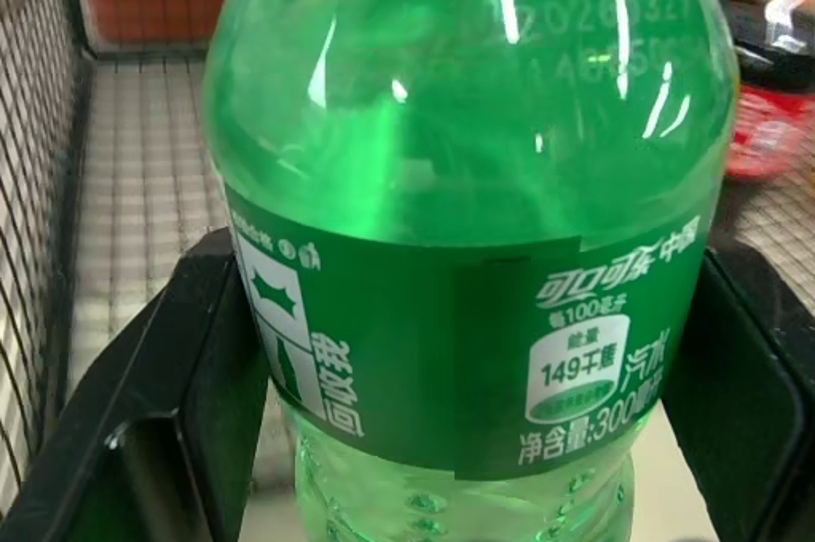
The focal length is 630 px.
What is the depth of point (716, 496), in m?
0.072
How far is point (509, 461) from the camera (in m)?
0.068
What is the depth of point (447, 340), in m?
0.058
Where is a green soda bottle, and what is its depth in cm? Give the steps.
Location: (447, 351)
Endpoints: (227, 192), (716, 192)
Size in pixels = 716 - 227 = 489 px
Physical size ~ 4.7 cm
Depth = focal length * physical size / size in pixels = 630 * 4.7 / 489 = 6.1 cm
